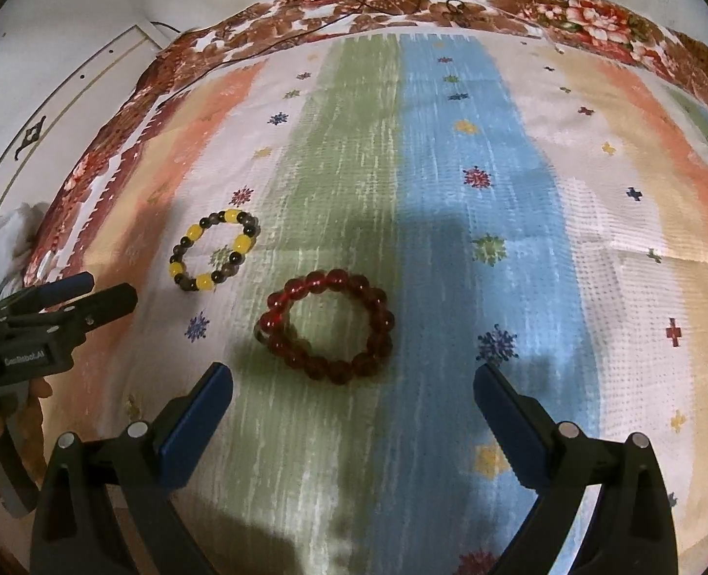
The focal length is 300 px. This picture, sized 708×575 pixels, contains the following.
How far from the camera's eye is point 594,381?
117 millimetres

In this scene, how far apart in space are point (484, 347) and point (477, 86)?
272mm

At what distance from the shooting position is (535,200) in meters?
0.172

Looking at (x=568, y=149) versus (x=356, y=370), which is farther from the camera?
(x=568, y=149)

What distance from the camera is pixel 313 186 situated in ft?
0.730

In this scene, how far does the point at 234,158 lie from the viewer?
26.7 centimetres

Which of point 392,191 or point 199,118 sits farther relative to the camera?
point 199,118

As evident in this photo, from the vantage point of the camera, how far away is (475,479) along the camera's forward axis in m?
0.115

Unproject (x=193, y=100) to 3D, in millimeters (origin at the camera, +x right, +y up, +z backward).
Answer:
(-284, 331, -398)

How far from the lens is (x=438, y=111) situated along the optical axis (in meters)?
0.234

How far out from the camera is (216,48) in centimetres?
50.4

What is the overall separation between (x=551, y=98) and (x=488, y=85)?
7.2cm

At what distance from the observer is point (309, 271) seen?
189 millimetres

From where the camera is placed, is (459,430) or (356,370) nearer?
(459,430)

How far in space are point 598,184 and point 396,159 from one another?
0.546ft

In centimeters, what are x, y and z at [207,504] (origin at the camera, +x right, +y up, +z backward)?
(-9.1, -13.5, -13.3)

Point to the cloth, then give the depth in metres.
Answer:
(452, 212), 0.184 metres

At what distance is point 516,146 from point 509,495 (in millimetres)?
241
